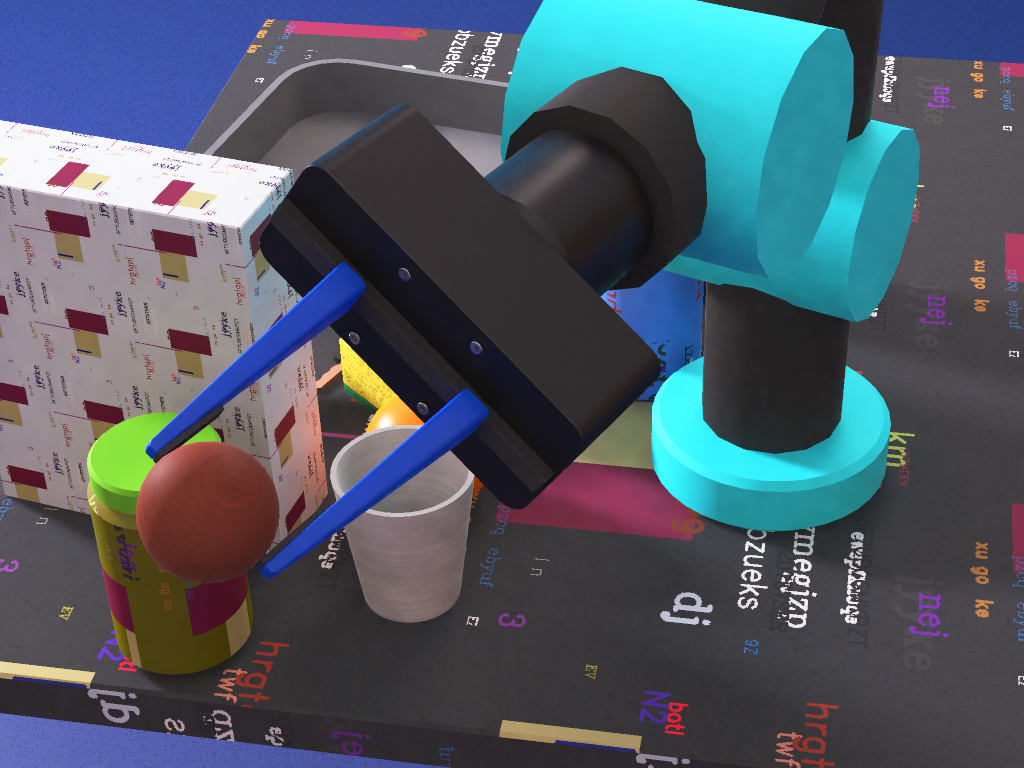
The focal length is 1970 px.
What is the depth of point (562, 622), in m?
1.010
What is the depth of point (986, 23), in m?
2.933
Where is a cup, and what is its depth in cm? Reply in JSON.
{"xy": [409, 545], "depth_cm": 97.1}
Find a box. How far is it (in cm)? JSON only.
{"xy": [140, 310], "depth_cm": 98.3}
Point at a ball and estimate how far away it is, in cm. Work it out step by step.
Pixel: (207, 512)
Endpoints: (136, 512), (279, 512)
Size in the image = 279 - 136 = 143 px
True size ≈ 4.2 cm
Distance from the camera = focal length * true size / size in the image = 1970 * 4.2 / 143 = 57.9 cm
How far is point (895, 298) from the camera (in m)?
1.235
